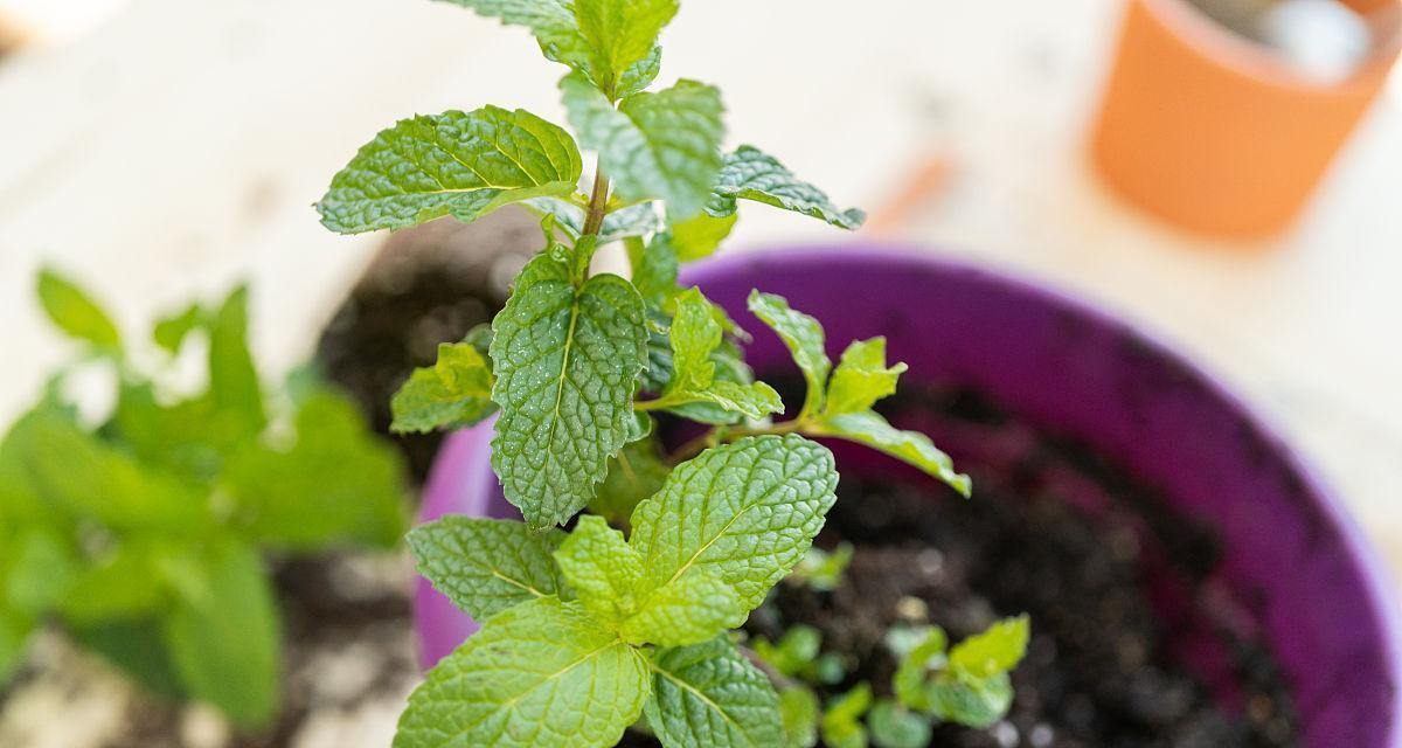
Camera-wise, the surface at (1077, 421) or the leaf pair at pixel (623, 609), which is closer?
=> leaf pair at pixel (623, 609)
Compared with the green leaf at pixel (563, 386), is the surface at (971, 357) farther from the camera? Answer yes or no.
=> yes
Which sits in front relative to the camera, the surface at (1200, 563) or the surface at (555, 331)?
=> surface at (555, 331)
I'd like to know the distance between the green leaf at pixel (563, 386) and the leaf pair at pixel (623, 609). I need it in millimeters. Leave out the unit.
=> 42
